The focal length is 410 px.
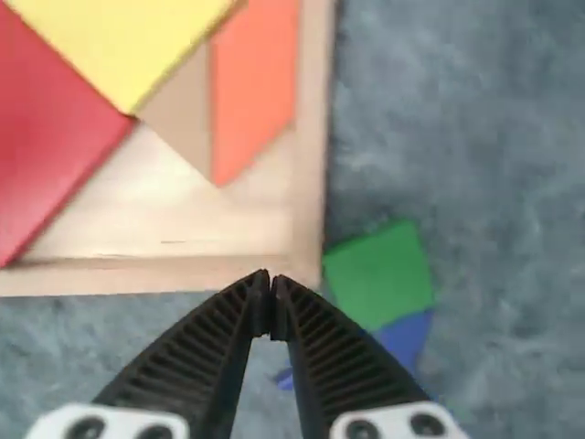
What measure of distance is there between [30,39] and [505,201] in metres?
0.172

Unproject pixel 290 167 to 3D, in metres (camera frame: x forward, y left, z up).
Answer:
(0.146, -0.001, 0.016)

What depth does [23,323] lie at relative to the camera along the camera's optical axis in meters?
0.165

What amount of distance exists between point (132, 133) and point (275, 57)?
0.183ft

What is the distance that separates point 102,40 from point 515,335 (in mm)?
186

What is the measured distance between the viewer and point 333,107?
0.146m

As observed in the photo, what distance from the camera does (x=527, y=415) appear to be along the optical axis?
176mm

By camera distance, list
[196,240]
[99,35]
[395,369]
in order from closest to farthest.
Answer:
[395,369]
[99,35]
[196,240]

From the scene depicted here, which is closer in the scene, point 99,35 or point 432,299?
point 99,35

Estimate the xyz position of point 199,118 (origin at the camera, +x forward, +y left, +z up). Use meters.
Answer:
(0.139, 0.029, 0.032)

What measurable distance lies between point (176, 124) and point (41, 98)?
1.75 inches

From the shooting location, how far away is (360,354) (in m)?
0.094

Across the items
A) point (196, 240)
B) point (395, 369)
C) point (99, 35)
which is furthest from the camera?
point (196, 240)

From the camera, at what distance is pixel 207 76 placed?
135 millimetres

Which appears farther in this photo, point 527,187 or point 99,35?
point 527,187

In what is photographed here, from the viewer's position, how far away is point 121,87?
136 mm

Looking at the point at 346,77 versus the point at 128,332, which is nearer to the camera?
the point at 346,77

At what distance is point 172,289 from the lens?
153 mm

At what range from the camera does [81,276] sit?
15.3 cm

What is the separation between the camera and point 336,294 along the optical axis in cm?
15.5

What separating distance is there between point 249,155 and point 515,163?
0.096 metres

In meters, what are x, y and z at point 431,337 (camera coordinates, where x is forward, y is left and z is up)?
(0.168, -0.058, -0.050)
